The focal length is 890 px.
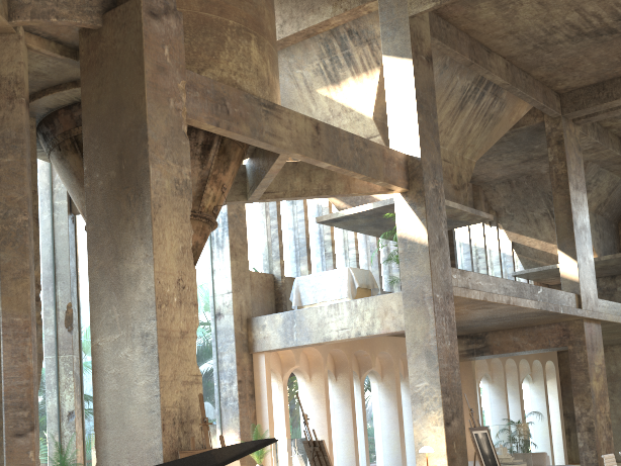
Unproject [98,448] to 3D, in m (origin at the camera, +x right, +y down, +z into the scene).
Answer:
(-2.31, 2.34, 9.49)

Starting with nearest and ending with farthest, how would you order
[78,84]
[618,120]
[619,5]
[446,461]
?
[78,84], [446,461], [619,5], [618,120]

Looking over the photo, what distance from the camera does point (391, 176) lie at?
15.2 meters

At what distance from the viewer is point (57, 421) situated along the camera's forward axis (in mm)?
39969

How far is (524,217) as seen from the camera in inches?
1103

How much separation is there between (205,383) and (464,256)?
35.4 m

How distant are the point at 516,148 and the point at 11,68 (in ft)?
54.3

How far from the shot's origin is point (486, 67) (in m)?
18.9

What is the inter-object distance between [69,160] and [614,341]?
20.4 m

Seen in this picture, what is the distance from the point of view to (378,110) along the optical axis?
719 inches

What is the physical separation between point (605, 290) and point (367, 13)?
16.6m

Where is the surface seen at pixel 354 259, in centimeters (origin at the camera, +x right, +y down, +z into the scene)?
(106, 65, 2154)

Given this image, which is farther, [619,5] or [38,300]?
[619,5]

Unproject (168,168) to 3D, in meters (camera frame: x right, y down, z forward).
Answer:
(-1.54, -0.69, 9.76)

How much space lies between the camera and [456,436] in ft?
48.6

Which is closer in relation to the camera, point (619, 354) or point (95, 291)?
point (95, 291)

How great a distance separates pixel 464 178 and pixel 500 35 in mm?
3654

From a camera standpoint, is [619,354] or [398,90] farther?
[619,354]

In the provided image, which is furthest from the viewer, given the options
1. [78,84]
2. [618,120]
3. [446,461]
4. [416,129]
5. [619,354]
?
[619,354]

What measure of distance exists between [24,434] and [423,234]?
8.11 m

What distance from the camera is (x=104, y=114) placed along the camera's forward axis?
10.1 meters

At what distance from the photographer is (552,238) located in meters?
28.1

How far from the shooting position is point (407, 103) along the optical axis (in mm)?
15941
